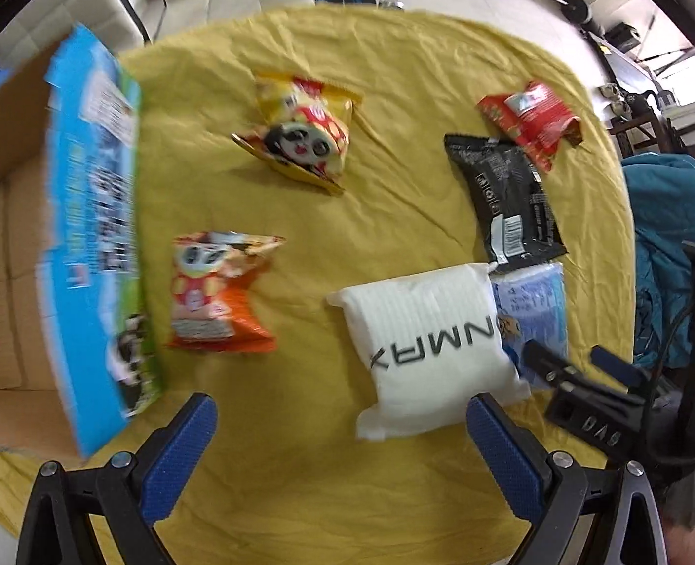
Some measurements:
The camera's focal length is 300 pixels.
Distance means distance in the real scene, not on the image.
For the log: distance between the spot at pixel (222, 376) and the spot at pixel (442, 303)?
0.165 m.
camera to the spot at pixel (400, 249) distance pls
0.226 m.
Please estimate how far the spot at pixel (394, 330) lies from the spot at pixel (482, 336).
0.057 m.
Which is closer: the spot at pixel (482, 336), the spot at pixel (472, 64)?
The spot at pixel (482, 336).
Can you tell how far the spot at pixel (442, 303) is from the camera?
0.184 m.
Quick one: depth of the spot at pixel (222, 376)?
0.207 m.
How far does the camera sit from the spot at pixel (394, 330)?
0.183 m.
